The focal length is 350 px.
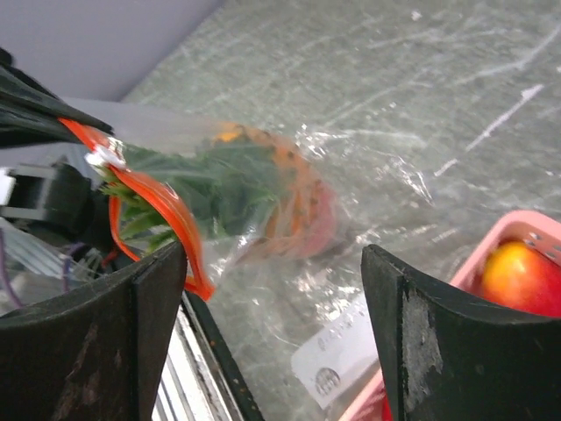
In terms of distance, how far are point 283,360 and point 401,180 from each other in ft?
0.74

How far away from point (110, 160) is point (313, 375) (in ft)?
0.83

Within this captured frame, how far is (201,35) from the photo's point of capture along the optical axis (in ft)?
2.00

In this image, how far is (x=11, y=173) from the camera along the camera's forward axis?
0.39m

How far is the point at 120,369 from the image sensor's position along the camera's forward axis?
88 millimetres

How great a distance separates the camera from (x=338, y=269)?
1.189 feet

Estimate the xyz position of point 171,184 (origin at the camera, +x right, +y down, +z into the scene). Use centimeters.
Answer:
(-5.6, -1.1, 16.6)

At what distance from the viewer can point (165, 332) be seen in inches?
4.70

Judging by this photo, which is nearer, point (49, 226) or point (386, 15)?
point (49, 226)

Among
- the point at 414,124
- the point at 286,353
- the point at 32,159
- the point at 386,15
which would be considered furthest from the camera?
the point at 32,159

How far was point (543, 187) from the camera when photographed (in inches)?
12.34

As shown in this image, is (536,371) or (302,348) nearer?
(536,371)

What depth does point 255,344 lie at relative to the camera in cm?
37.0

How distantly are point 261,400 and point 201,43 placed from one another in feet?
1.83

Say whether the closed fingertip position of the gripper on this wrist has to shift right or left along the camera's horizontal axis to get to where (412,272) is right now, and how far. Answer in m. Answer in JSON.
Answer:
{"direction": "right", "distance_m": 0.041}

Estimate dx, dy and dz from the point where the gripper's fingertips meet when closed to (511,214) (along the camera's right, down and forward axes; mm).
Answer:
(161, -12, 91)

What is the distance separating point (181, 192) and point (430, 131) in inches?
12.02

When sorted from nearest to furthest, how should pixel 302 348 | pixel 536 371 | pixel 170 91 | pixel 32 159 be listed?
1. pixel 536 371
2. pixel 302 348
3. pixel 170 91
4. pixel 32 159

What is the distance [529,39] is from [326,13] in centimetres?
26.5

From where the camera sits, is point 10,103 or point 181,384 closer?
point 10,103

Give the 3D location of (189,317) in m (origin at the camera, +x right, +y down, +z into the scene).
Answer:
(-0.119, 0.133, 0.419)

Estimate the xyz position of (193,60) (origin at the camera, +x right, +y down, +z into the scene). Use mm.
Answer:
(-162, -256, 593)

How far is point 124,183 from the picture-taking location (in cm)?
16.1

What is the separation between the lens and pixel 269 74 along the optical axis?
504mm

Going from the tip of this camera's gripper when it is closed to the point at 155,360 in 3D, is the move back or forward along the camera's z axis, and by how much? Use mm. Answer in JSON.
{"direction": "back", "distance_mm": 38}

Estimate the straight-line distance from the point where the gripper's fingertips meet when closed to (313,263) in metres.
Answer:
0.23

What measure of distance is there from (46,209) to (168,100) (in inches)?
10.95
